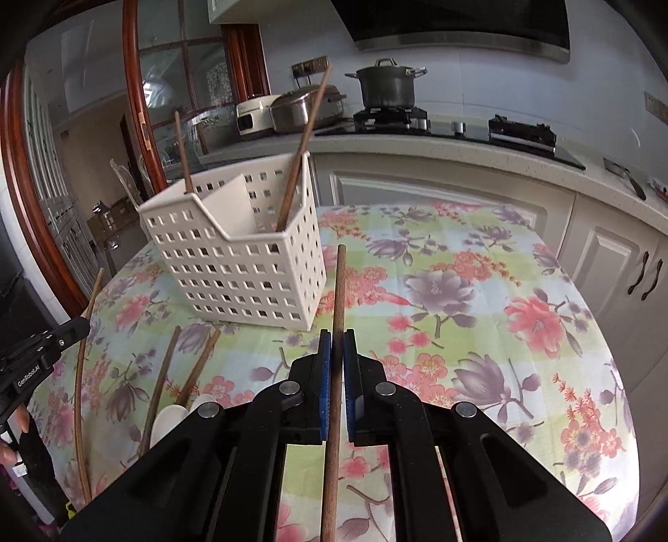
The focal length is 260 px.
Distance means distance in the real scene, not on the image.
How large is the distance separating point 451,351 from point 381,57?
4.156 feet

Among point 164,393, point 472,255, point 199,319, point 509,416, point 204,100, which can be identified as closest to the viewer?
point 509,416

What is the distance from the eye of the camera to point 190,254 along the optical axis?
20.7 centimetres

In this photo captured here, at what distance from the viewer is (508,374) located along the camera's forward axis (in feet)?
0.56

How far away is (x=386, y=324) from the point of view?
0.24 metres

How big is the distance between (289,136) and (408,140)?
21.93 inches

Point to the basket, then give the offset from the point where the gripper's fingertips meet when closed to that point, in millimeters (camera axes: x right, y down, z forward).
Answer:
(298, 252), offset (-31, -55, 73)

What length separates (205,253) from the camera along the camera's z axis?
0.20 metres

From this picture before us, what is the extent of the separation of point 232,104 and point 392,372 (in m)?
1.78

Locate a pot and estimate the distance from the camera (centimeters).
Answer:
(385, 85), 66.3 centimeters

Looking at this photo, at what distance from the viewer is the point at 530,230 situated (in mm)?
343

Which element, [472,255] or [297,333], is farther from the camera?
[472,255]

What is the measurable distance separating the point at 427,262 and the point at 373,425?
272 mm

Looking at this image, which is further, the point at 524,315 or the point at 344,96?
the point at 344,96

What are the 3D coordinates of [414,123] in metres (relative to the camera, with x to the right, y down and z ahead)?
(0.257, -0.499, 0.711)

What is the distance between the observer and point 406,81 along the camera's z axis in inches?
25.63

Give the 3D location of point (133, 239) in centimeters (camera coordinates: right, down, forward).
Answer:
(-292.5, -52.7, 286.0)

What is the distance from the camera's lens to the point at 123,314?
30.1cm

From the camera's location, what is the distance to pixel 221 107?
4.111ft
